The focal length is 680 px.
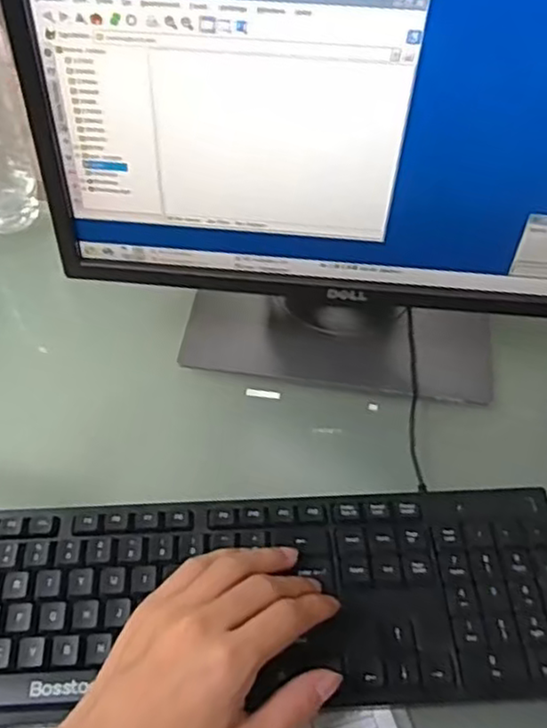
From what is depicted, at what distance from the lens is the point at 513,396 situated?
1.739 feet

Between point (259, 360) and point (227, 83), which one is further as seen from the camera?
point (259, 360)

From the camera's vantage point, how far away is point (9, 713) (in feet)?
1.209

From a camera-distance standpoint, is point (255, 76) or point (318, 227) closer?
point (255, 76)

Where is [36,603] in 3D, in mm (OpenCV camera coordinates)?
(-140, 141, 396)

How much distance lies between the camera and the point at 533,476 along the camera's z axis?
19.25 inches

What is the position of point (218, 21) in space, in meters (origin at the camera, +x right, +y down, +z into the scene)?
(-0.030, -0.180, 0.361)

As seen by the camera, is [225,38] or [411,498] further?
[411,498]

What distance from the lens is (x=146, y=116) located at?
1.327ft

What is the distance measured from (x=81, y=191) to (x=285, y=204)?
0.440 ft

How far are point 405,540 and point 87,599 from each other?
196 millimetres

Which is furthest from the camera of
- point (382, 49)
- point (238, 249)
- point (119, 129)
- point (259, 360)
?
point (259, 360)

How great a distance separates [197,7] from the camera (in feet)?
1.168

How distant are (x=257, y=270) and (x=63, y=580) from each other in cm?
23.8

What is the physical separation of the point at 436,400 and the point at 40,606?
1.008ft

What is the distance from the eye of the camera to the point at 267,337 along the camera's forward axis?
1.828 feet

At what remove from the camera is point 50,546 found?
1.372 ft

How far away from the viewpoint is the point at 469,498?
45.2cm

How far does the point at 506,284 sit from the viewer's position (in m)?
0.469

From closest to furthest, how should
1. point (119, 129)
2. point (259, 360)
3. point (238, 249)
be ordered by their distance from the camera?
point (119, 129) < point (238, 249) < point (259, 360)

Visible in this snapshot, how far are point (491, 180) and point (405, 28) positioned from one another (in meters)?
0.115

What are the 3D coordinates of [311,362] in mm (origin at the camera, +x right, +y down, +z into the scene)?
(30, -1, 551)

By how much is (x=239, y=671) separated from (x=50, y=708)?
125mm
